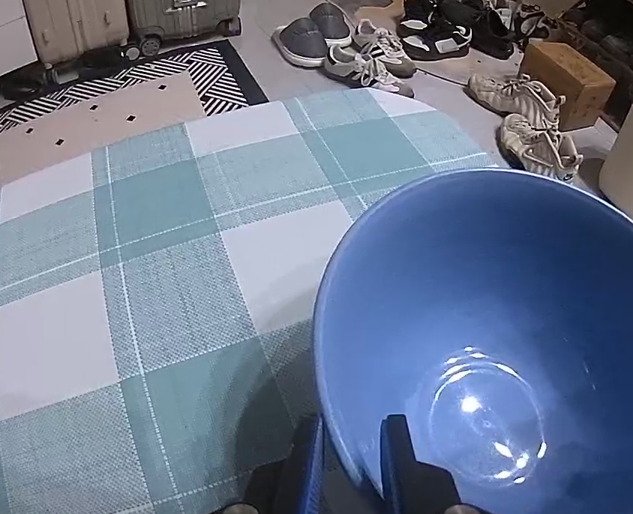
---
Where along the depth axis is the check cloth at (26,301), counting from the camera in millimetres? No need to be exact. Roughly 274 mm.
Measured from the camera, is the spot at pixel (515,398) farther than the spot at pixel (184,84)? No.
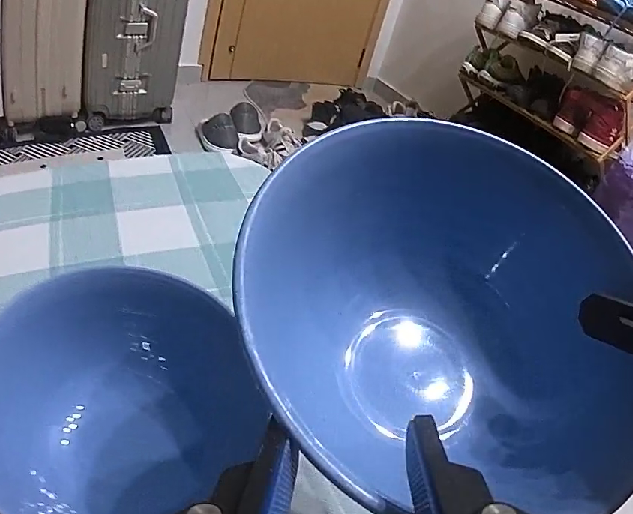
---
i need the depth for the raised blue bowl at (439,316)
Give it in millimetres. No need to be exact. 218 mm.
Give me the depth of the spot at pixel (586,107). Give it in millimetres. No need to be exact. That's 1543 mm.
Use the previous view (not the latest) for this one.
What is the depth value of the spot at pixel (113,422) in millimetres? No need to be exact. It's roughly 228 mm from the lens.
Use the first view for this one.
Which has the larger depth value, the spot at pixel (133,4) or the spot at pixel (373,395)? I think the spot at pixel (133,4).
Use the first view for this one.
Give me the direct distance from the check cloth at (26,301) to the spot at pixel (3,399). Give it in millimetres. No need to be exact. About 73 mm, straight-line.
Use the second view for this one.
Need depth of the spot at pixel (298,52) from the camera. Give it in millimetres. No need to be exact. Maybe 2749 mm.
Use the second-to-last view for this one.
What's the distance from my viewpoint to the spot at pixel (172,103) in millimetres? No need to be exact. The depth is 1465 mm.
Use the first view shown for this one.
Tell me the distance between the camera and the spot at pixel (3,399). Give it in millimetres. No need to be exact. Depth: 229 mm.
